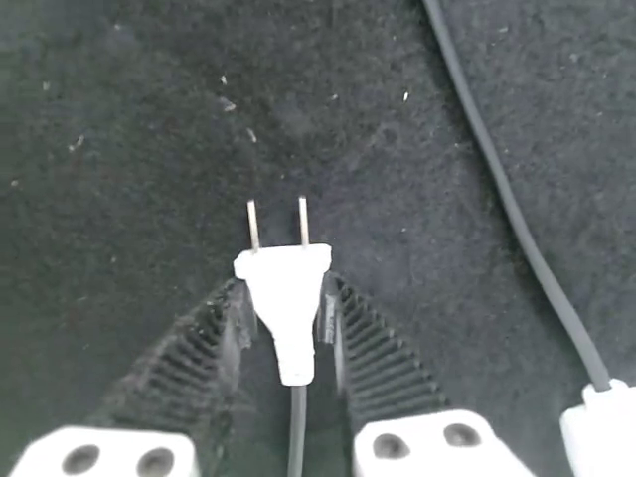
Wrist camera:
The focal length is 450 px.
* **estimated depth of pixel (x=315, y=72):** 11.1 centimetres
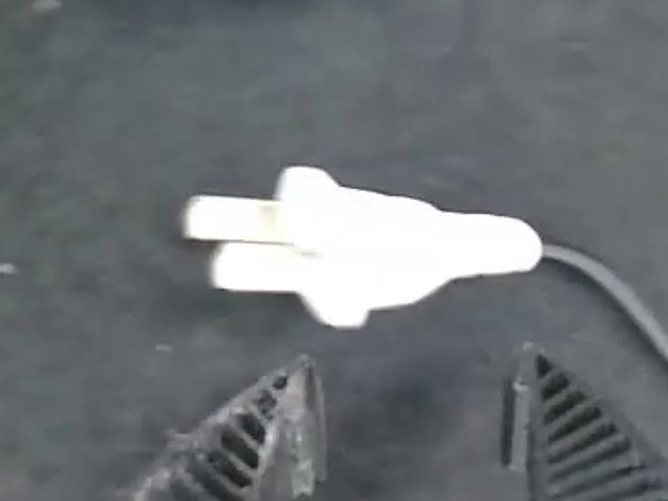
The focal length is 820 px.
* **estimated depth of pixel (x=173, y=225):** 12.0 centimetres
